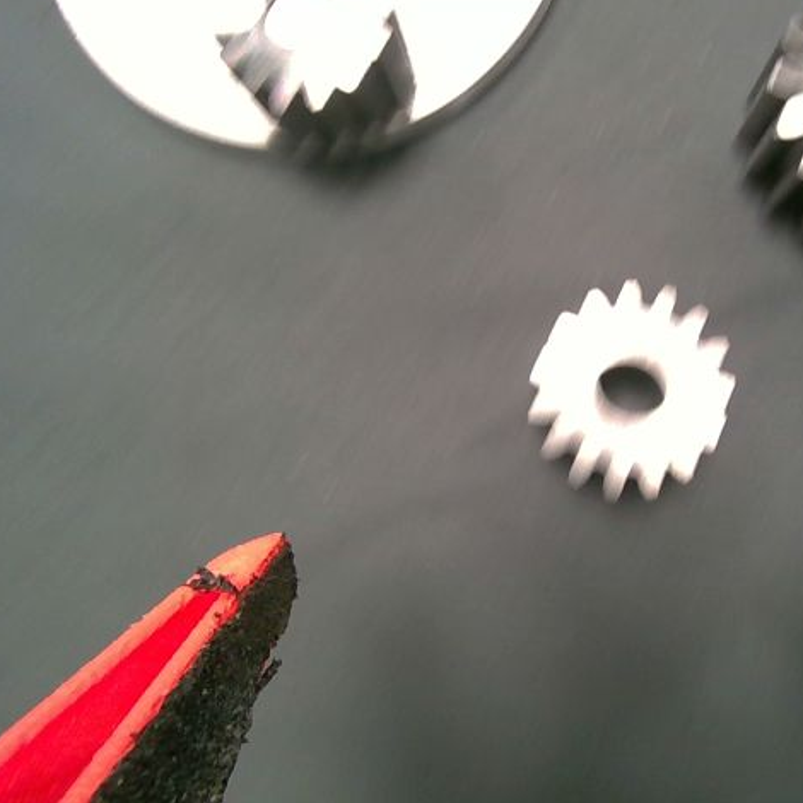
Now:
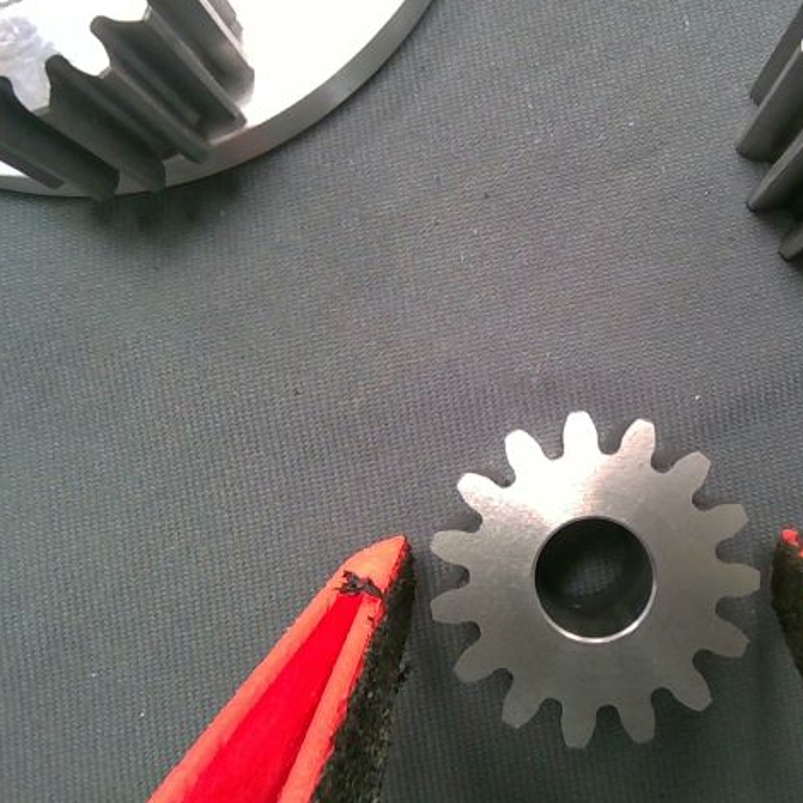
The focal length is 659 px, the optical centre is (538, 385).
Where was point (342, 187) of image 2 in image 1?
[470, 156]
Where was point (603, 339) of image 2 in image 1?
[640, 261]
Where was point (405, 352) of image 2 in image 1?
[509, 265]
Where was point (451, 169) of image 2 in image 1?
[543, 147]
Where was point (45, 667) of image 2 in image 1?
[267, 460]
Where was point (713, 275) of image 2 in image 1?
[715, 222]
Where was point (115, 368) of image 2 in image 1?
[317, 269]
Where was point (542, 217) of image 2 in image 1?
[602, 180]
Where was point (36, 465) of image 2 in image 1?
[264, 331]
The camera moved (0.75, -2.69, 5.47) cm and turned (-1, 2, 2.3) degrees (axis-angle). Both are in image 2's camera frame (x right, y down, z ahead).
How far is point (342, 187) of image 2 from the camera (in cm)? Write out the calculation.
In image 1: (470, 156)
Lens distortion: small
Without the rotation = (470, 156) rotated by (1, -2, -2.3) degrees = (437, 145)
Disparity in x = 437 − 342 = 95 px
Pixels from centre = 437 − 538 = -101 px
Depth = (focal length × move right − pixels from centre × move ahead) / disparity = (659 × 0.75 − (-101) × 5.47) / 95 = (494.25 − (-552.47)) / 95 = 1046.72 / 95 = 11.0 cm
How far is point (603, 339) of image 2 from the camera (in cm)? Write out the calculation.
In image 1: (640, 261)
Lens distortion: small
Without the rotation = (640, 261) rotated by (1, -2, -2.3) degrees = (612, 246)
Disparity in y = 246 − 339 = -93 px
Pixels from centre = 246 − 385 = -139 px
Depth = (focal length × move down − pixels from centre × move ahead) / disparity = (659 × (-2.69) − (-139) × 5.47) / (-93) = (-1772.71 − (-760.33)) / (-93) = -1012.38 / (-93) = 10.9 cm
